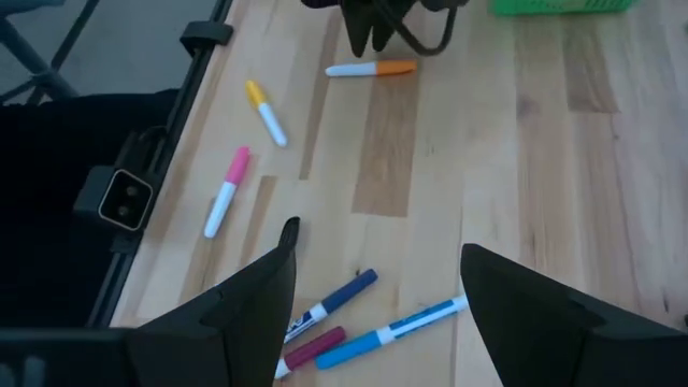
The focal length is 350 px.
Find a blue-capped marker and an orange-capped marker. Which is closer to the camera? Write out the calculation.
Blue-capped marker: pixel (338, 299), depth ≈ 25.8 cm
Orange-capped marker: pixel (383, 68), depth ≈ 33.9 cm
Compare the depths: 25.8 < 33.9
Closer: blue-capped marker
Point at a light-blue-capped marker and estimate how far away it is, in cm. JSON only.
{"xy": [378, 338], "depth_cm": 24.3}
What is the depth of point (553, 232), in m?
0.265
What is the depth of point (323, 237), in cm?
28.8
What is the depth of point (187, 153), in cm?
33.8
